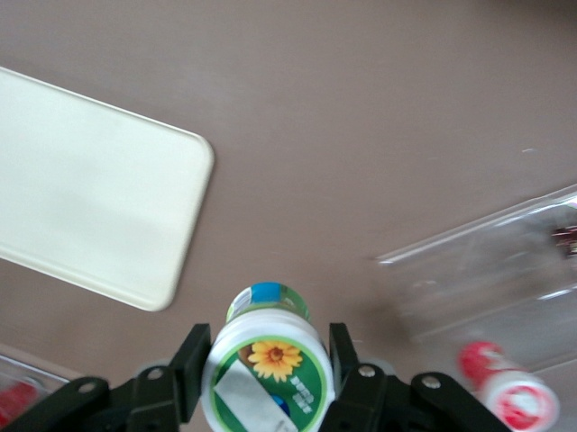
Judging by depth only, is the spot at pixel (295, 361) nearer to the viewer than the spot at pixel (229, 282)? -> yes
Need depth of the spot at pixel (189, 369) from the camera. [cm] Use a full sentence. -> Seen from the camera, the spot at pixel (189, 369) lies at a depth of 11.6 centimetres.
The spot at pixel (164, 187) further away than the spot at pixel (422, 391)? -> yes
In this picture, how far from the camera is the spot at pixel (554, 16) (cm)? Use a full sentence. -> The distance from the camera to the spot at pixel (554, 16) is 43.8 centimetres.
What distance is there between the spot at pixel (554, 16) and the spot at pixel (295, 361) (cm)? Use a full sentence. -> The segment joining the spot at pixel (554, 16) and the spot at pixel (295, 361) has a length of 54.6 centimetres.
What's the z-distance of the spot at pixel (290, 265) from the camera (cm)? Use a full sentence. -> The spot at pixel (290, 265) is at a depth of 49.5 centimetres.
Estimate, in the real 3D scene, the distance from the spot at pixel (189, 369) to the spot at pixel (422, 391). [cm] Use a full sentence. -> The Euclidean distance from the spot at pixel (189, 369) to the spot at pixel (422, 391) measures 7.3 centimetres.
